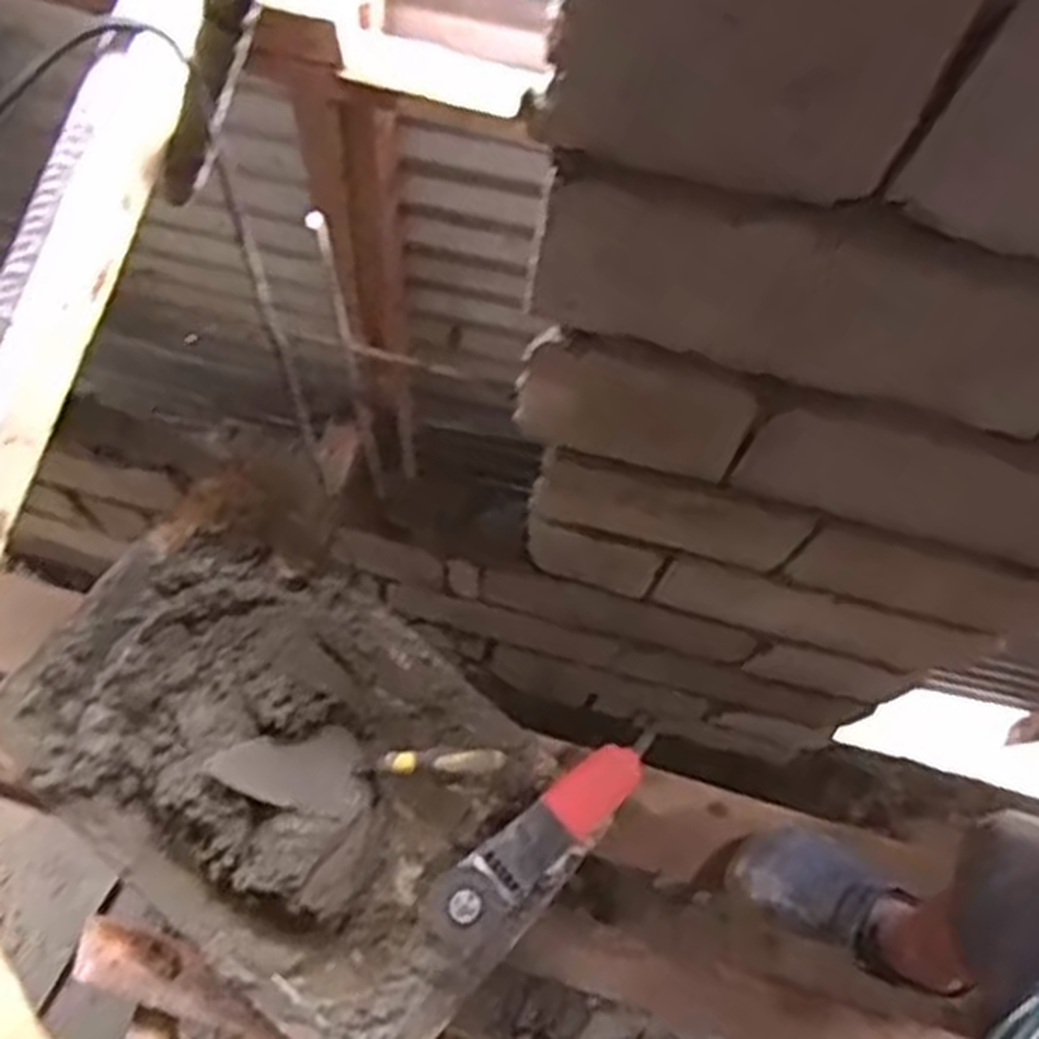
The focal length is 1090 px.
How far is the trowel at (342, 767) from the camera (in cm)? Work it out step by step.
Edge pixels: (201, 767), (503, 767)
True span ≈ 33.2 cm
Span in the image = 503 − 201 = 302 px
Distance = focal length × true span / span in the image = 1090 × 33.2 / 302 = 119.8 cm
